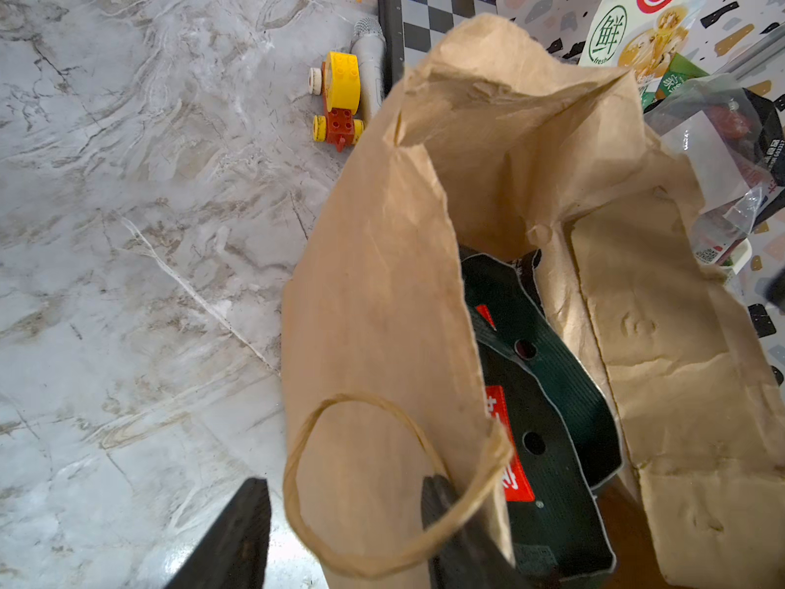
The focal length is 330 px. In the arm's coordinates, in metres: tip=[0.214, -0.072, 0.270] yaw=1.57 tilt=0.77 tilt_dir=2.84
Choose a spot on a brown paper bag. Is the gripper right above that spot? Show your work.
Brown paper bag: pixel (552, 154)
Where the gripper would land: (279, 424)
Gap right in the image: about 0.098 m
Gap up in the image: about 0.127 m
Image right, in the arm's axes = (cos(yaw), sin(yaw)) = (cos(1.57), sin(1.57)) = (0.001, 1.000)
Image up, in the arm's axes = (-sin(yaw), cos(yaw)) = (-1.000, 0.001)
Move = gap right * image right + gap up * image up = 0.098 * (0.001, 1.000) + 0.127 * (-1.000, 0.001) = (-0.127, 0.098) m
New position = tip + move = (0.214, -0.072) + (-0.127, 0.098) = (0.087, 0.026) m
Length of the move = sqrt((-0.127)^2 + 0.098^2) = 0.160 m
Lined up (within 0.02 m)? 0.160 >= 0.02, so no
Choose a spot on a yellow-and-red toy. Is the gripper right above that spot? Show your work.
Yellow-and-red toy: pixel (336, 80)
Where the gripper would land: (279, 424)
Gap right in the image: about 0.037 m
Gap up in the image: about 0.340 m
Image right, in the arm's axes = (cos(yaw), sin(yaw)) = (cos(1.57), sin(1.57)) = (0.001, 1.000)
Image up, in the arm's axes = (-sin(yaw), cos(yaw)) = (-1.000, 0.001)
Move = gap right * image right + gap up * image up = 0.037 * (0.001, 1.000) + 0.340 * (-1.000, 0.001) = (-0.340, 0.037) m
New position = tip + move = (0.214, -0.072) + (-0.340, 0.037) = (-0.126, -0.035) m
Length of the move = sqrt((-0.340)^2 + 0.037^2) = 0.342 m
Lined up (within 0.02 m)? 0.342 >= 0.02, so no
